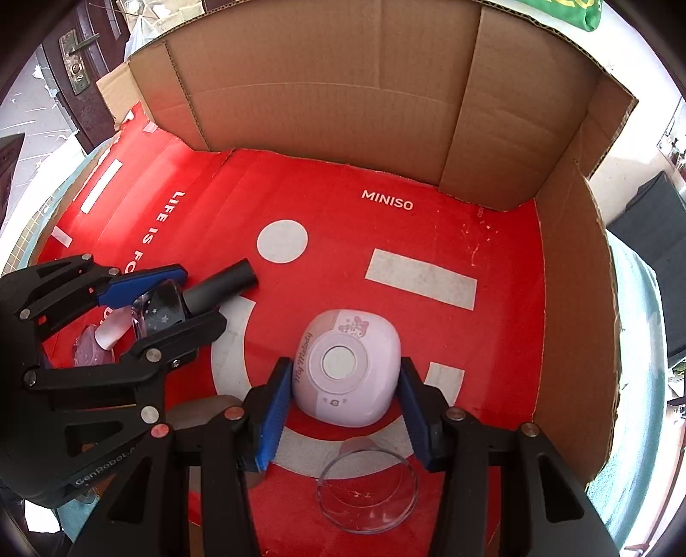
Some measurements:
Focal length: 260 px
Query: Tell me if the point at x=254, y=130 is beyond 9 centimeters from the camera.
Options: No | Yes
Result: Yes
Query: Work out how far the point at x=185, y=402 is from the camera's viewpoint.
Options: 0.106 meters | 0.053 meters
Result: 0.106 meters
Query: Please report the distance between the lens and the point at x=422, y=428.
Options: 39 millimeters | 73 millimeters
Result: 73 millimeters
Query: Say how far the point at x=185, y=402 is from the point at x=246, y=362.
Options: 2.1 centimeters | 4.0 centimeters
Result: 4.0 centimeters
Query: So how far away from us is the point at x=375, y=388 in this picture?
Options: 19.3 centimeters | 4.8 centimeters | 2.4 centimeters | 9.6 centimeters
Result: 9.6 centimeters
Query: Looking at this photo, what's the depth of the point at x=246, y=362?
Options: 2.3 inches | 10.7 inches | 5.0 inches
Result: 5.0 inches
